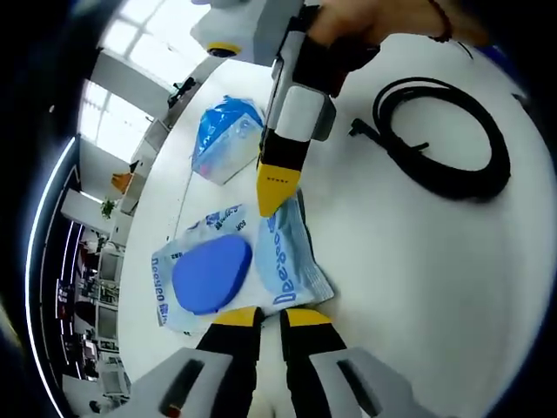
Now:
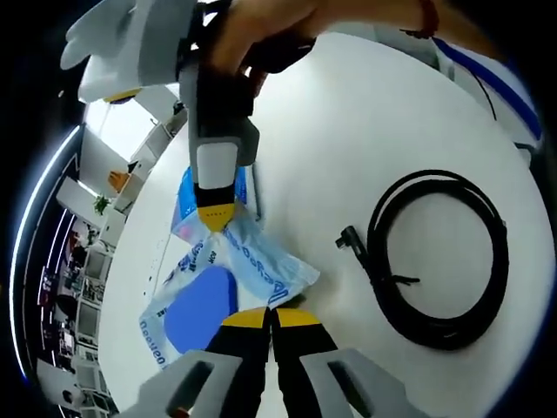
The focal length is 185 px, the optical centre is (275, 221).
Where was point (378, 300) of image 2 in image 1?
[402, 166]
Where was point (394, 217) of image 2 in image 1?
[394, 111]
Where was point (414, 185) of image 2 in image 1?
[408, 88]
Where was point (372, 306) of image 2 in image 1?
[399, 175]
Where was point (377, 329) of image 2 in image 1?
[411, 194]
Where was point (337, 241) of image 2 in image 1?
[350, 132]
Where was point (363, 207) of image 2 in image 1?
[367, 111]
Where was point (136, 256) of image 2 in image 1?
[149, 229]
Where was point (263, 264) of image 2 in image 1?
moved
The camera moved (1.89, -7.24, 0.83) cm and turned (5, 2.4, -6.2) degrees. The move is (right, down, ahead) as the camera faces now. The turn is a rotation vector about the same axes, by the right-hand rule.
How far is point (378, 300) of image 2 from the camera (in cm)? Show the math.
Match in image 1: (402, 166)
Lens distortion: too large to triangulate
Depth by eye: about 10.1 cm
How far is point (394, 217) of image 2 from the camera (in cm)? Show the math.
Match in image 1: (394, 111)
Lens distortion: too large to triangulate
Depth by eye: about 12.2 cm
